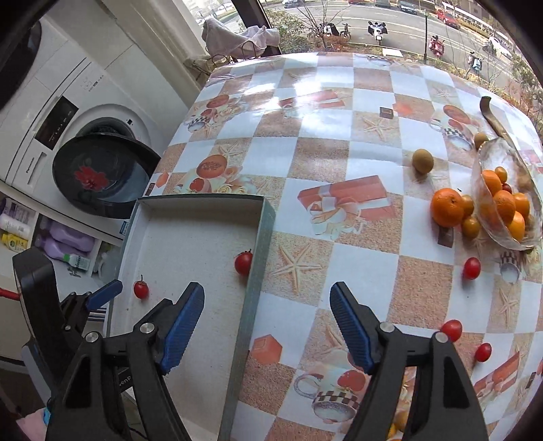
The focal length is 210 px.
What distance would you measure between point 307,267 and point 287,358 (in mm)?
91

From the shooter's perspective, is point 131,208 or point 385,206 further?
point 131,208

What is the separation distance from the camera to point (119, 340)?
0.07 m

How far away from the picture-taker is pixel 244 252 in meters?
0.20

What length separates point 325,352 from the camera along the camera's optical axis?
16.2cm

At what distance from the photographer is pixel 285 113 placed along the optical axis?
0.27 m

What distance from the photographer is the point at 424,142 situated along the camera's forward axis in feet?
0.61

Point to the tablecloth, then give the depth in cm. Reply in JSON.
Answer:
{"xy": [339, 170], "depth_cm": 21.5}

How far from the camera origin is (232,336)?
192 mm

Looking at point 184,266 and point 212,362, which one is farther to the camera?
point 184,266

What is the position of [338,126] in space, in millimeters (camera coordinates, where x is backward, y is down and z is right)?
(-233, -135, 94)

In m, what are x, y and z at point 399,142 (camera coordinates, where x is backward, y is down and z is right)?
(-0.198, -0.108, 0.162)

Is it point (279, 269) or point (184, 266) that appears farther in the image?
point (184, 266)

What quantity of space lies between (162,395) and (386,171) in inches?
9.90

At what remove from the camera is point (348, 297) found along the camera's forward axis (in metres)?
0.09

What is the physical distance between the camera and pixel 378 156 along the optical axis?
20.3 centimetres

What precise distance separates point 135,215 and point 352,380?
0.34 m

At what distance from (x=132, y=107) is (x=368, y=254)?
105.6cm
